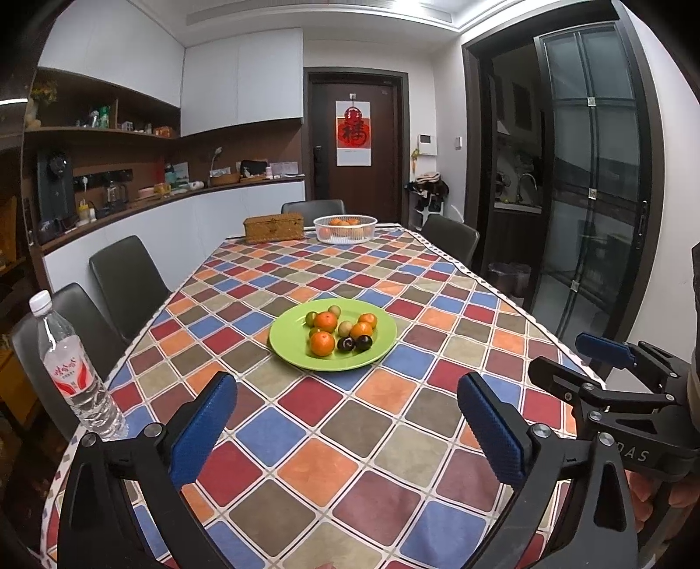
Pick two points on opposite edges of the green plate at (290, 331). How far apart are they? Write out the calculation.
Physical span ≈ 22.2 cm
Edges: (269, 334), (397, 334)
Span in pixels = 397 - 269 = 128 px
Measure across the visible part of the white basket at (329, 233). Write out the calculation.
Physical span ≈ 23.6 cm
Edges: (315, 229), (374, 229)
Span in pixels = 374 - 315 = 59 px
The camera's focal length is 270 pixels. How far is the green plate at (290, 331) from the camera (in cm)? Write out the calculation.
Depth = focal length * physical span / span in pixels = 270 * 22.2 / 128 = 46.8 cm
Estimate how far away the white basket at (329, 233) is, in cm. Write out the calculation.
Depth = focal length * physical span / span in pixels = 270 * 23.6 / 59 = 108.0 cm
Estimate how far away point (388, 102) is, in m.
2.158
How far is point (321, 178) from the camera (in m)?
2.428
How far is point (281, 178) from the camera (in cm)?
194.5
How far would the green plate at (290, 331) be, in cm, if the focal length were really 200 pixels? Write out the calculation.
Depth = focal length * physical span / span in pixels = 200 * 22.2 / 128 = 34.7 cm
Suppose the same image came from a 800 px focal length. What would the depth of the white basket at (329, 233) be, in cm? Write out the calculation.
Depth = focal length * physical span / span in pixels = 800 * 23.6 / 59 = 320.0 cm
